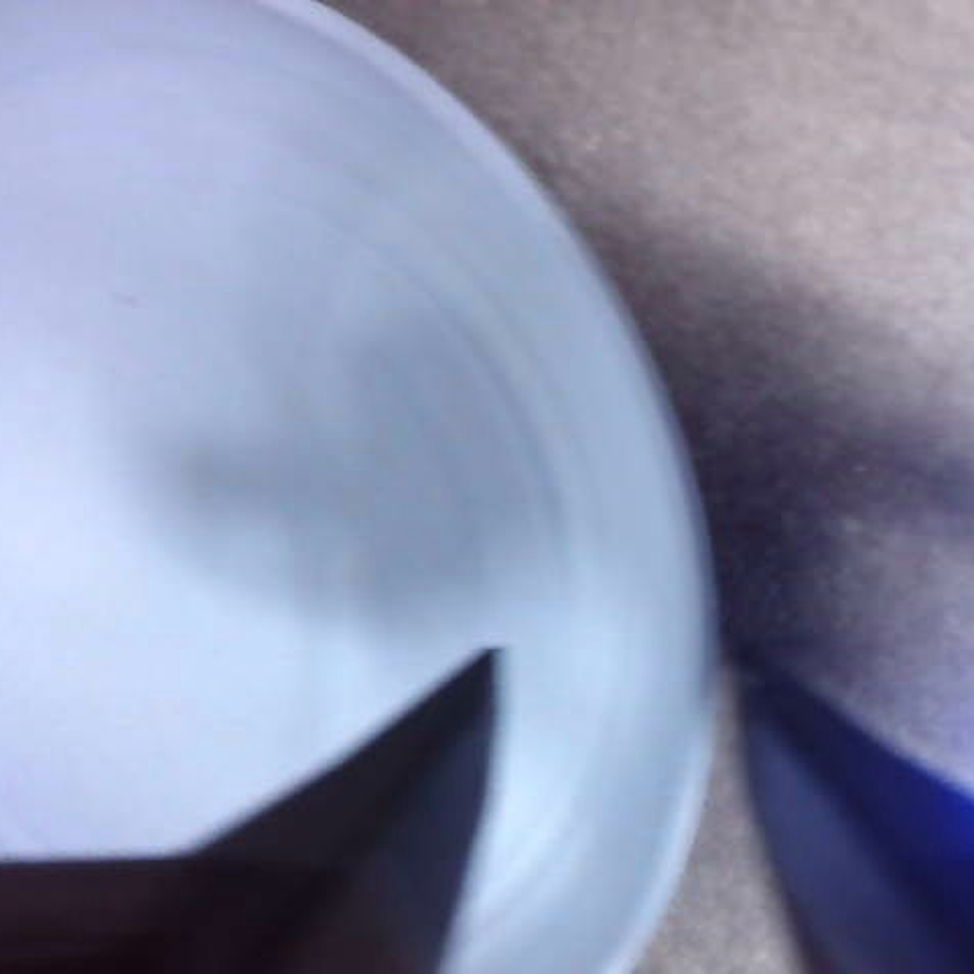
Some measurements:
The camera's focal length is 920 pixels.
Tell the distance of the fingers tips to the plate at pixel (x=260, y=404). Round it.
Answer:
3 inches
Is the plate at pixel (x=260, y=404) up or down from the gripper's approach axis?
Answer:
up
